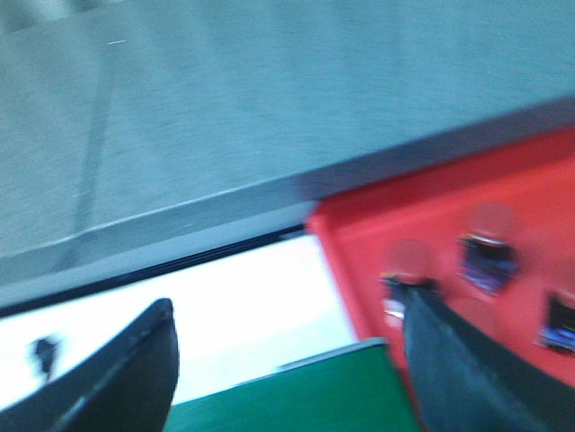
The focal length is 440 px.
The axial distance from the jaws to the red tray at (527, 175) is 35.1 cm.
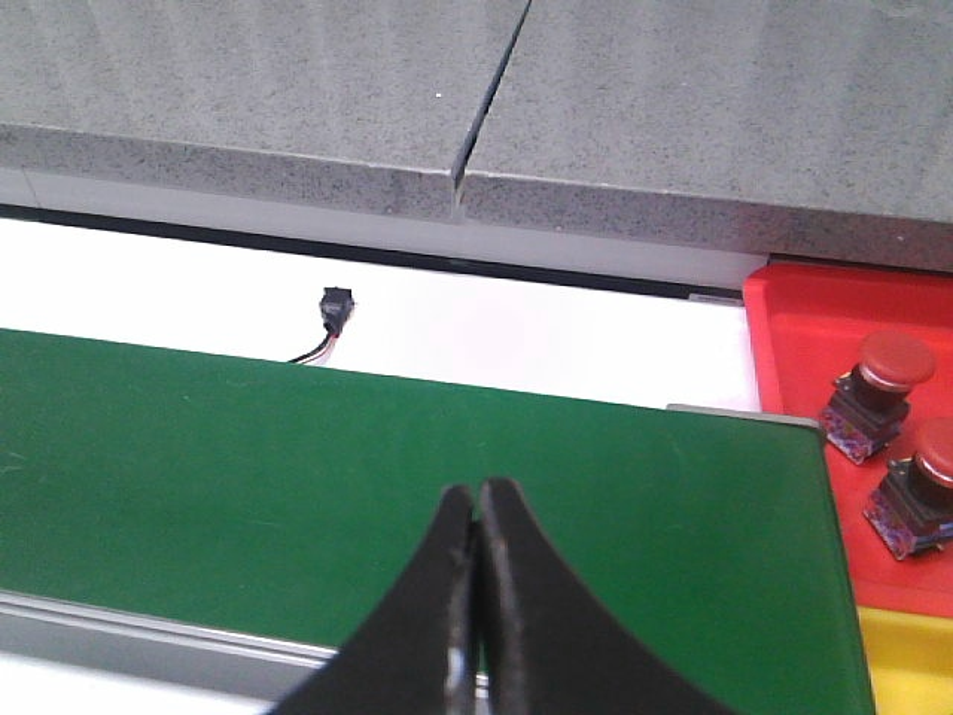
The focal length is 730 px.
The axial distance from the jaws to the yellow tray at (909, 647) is 17.6 cm.
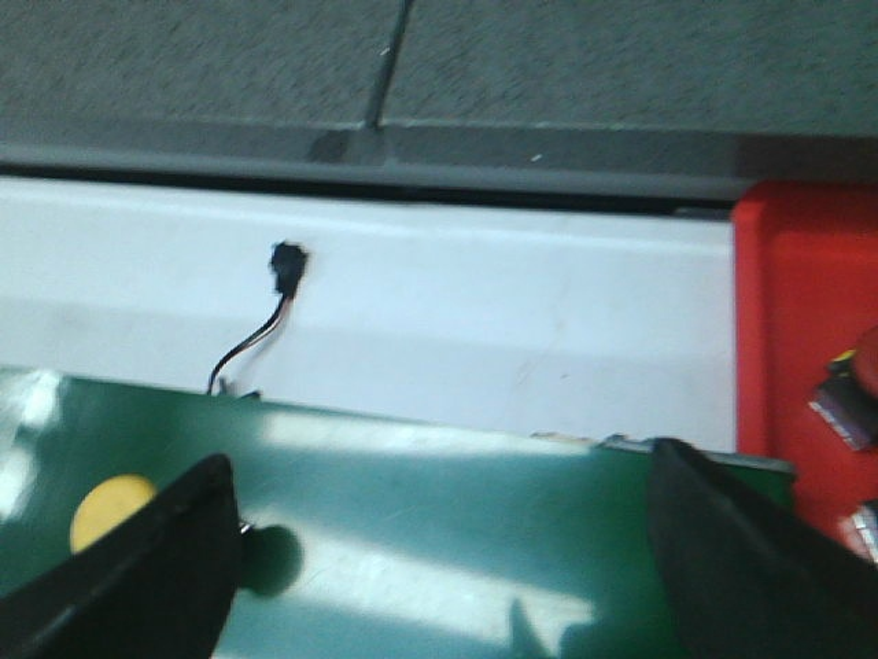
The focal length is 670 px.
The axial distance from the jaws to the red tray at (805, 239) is 29.2 cm.
